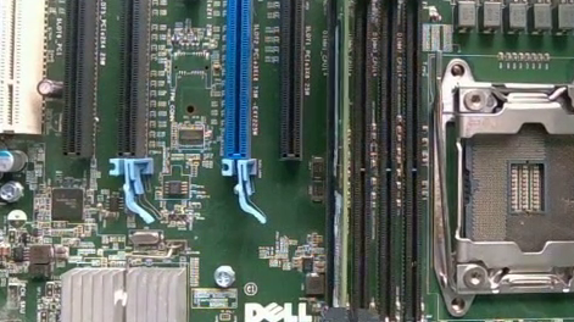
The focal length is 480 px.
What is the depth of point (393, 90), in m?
0.194
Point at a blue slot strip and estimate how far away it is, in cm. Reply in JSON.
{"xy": [238, 164], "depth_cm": 18.0}
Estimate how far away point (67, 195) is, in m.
0.187
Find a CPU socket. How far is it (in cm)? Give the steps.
Location: (528, 182)
Endpoints: (531, 85), (533, 293)
Span in the image = √((533 - 531)² + (293 - 85)²) = 208 px
True span ≈ 8.4 cm
Distance = focal length × true span / span in the image = 480 × 8.4 / 208 = 19.4 cm
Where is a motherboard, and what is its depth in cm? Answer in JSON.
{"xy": [265, 89], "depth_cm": 19.3}
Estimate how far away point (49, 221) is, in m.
0.187
